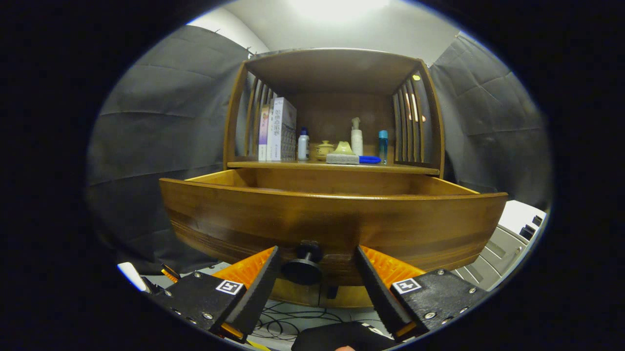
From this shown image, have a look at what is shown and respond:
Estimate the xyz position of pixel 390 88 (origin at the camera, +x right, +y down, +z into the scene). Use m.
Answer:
(0.314, -0.451, 0.512)

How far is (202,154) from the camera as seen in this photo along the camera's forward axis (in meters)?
0.786

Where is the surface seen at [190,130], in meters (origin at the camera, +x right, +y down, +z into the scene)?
(-0.754, -0.350, 0.687)

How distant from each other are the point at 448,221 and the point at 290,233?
17.1 centimetres

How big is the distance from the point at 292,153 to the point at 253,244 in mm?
512

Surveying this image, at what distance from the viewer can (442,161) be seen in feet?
0.953

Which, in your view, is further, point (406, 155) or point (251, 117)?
point (406, 155)

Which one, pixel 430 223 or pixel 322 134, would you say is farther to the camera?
pixel 322 134

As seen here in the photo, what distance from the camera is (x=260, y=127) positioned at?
52.3 cm

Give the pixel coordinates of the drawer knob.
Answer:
(302, 267)

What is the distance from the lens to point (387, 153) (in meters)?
0.640

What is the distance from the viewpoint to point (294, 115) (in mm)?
592

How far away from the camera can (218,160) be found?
891mm

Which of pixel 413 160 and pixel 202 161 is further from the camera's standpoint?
pixel 202 161

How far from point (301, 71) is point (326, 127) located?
11.97 inches

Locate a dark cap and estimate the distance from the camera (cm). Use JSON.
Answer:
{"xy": [304, 132], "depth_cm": 55.8}

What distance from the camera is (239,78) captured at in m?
0.323

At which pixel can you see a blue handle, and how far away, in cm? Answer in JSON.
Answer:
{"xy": [370, 159], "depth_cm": 50.1}

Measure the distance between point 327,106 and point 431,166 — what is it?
525mm

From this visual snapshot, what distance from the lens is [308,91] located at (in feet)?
2.032
